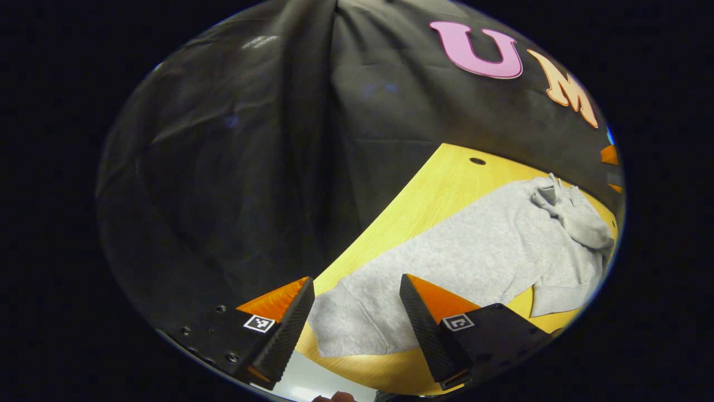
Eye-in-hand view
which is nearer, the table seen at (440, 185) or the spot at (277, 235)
The table seen at (440, 185)
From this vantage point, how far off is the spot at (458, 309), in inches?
3.0 inches
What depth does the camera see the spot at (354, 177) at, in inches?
29.1 inches
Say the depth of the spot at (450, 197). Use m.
0.300 meters
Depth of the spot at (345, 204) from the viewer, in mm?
752 millimeters
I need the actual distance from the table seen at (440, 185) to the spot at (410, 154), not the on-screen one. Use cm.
33.4 centimeters
